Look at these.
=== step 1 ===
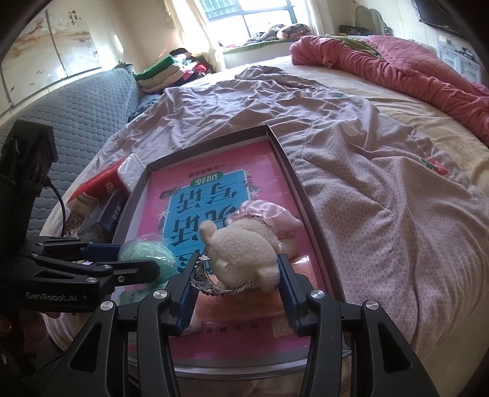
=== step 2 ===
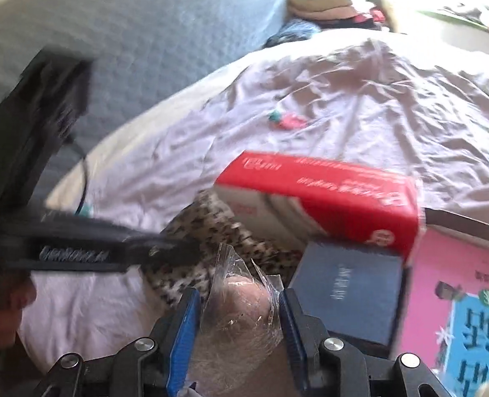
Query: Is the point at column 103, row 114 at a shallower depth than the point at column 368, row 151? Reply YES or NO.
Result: NO.
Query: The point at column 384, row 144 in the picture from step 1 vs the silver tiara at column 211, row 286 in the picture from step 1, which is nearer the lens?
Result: That's the silver tiara at column 211, row 286 in the picture from step 1.
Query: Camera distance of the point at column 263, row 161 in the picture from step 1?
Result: Roughly 26.4 cm.
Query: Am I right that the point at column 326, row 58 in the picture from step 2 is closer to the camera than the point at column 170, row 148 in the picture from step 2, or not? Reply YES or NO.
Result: NO.
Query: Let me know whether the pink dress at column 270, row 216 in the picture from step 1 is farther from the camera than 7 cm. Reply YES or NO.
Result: YES.
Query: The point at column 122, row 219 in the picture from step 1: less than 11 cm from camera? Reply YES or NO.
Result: NO.
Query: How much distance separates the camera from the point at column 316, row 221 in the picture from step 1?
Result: About 14.0 cm.
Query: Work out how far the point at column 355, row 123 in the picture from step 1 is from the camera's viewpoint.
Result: About 24.6 cm.
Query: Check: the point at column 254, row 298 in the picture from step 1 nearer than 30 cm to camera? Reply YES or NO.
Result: YES.
